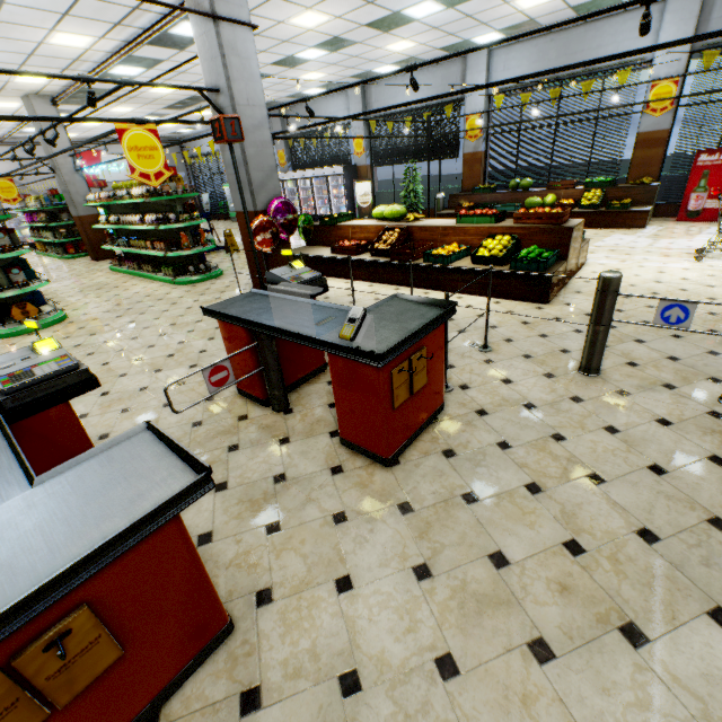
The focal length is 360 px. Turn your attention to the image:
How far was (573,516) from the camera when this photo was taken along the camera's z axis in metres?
2.25

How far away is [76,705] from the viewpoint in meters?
1.29

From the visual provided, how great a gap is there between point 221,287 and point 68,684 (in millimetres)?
7772

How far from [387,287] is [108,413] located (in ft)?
16.0

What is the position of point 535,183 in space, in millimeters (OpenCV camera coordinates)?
(5820, -5933, 12055)

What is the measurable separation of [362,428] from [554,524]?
4.48ft

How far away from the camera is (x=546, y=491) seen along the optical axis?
243cm

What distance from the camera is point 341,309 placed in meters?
3.12

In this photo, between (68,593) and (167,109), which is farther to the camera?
(167,109)

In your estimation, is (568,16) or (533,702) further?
(568,16)

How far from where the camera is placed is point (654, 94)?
30.9ft

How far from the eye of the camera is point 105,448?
1694 mm

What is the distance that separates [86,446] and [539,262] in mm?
5601

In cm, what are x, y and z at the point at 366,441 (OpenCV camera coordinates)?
(4, 61, 275)

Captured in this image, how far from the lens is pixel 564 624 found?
68.4 inches

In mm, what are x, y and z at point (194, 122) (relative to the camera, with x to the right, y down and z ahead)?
(-2571, -3687, 5578)

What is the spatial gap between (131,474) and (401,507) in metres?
1.61

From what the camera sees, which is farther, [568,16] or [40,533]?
[568,16]

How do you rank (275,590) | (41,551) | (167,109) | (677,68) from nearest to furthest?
(41,551) < (275,590) < (677,68) < (167,109)

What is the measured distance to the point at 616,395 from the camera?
10.8ft

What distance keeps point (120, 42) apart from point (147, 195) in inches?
133

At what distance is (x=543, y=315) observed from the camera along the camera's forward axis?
5043 mm

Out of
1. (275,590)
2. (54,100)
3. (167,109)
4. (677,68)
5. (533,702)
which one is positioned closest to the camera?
(533,702)
